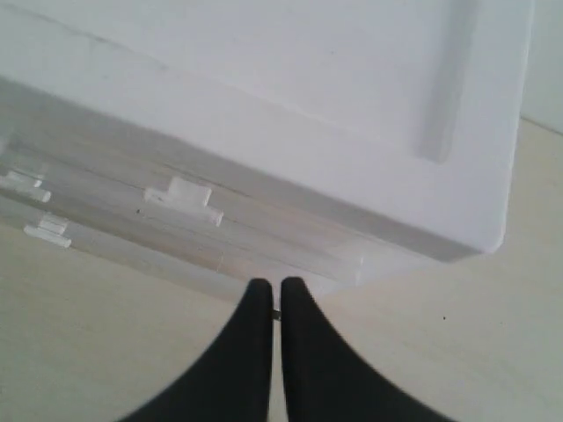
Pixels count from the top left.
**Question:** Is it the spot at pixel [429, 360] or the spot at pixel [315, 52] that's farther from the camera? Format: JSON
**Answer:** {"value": "spot at pixel [429, 360]"}

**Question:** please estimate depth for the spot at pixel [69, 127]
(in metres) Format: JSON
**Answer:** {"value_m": 0.115}

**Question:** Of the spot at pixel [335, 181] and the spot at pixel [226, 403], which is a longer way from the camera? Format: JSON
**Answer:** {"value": "spot at pixel [335, 181]"}

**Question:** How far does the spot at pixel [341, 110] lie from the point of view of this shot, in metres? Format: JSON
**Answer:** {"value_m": 0.123}

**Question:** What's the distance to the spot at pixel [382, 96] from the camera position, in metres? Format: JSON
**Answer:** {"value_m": 0.126}

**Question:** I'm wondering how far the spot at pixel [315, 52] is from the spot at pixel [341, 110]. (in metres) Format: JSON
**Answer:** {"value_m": 0.020}

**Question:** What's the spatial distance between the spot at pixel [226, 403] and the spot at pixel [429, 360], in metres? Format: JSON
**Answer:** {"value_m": 0.319}

